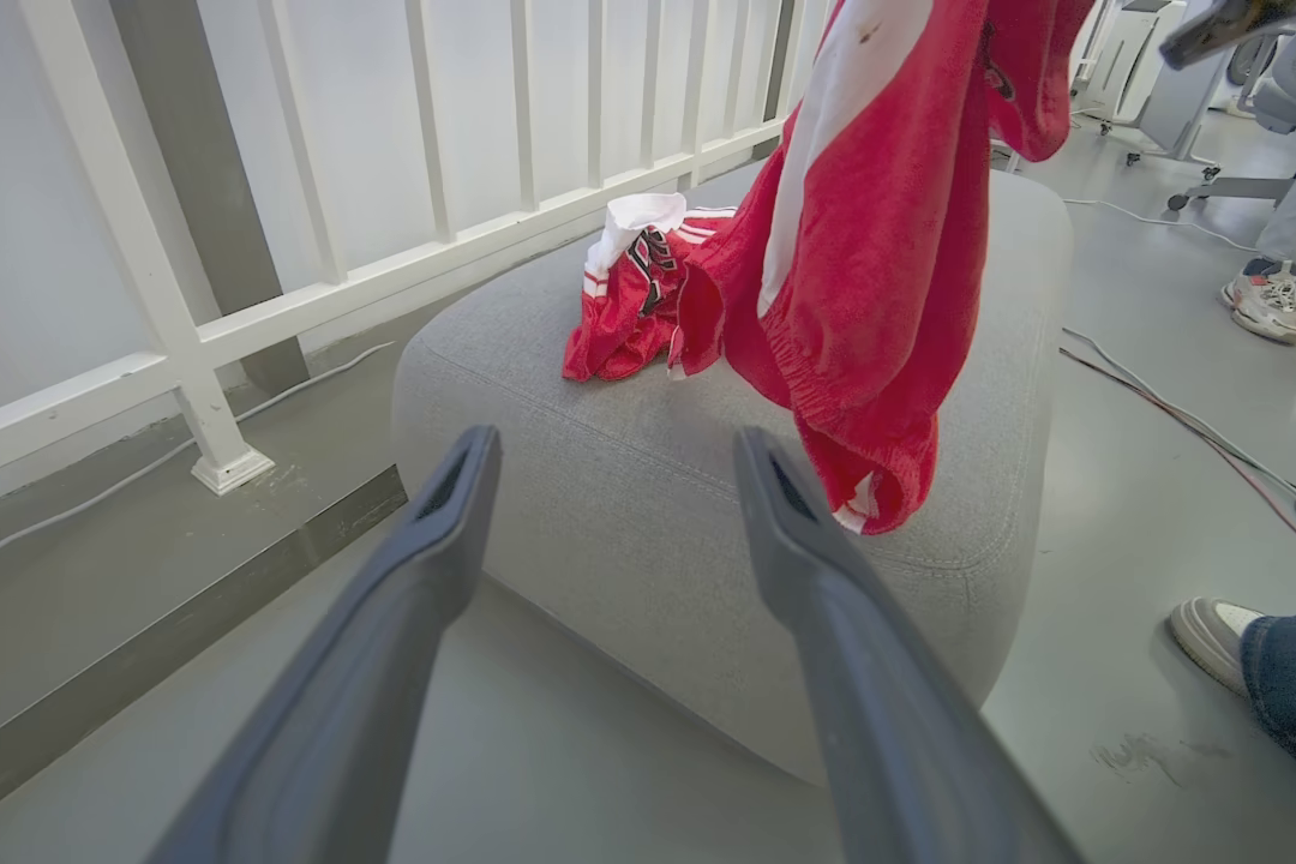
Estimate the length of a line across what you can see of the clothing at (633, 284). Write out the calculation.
Physical size ≈ 16.7 cm
Edge pixels: (587, 379), (678, 194)
Size in the image = √((678 − 587)² + (379 − 194)²) = 206 px
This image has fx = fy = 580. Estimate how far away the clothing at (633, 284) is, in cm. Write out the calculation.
Depth = focal length × physical size / size in the image = 580 × 16.7 / 206 = 47.0 cm
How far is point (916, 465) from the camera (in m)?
0.308
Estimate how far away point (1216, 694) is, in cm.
59.8
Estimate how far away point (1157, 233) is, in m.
1.848
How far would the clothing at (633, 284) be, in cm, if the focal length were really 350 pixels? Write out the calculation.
Depth = focal length × physical size / size in the image = 350 × 16.7 / 206 = 28.4 cm
